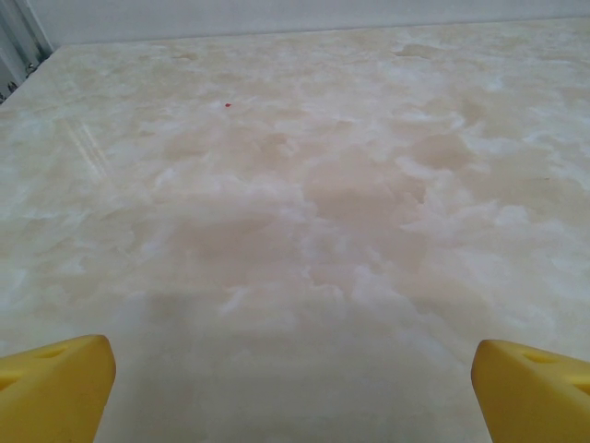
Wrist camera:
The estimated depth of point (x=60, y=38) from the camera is forty-one centimetres.
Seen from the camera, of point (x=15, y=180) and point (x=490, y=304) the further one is point (x=15, y=180).
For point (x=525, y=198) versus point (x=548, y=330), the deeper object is point (x=525, y=198).
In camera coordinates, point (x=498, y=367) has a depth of eight centimetres.
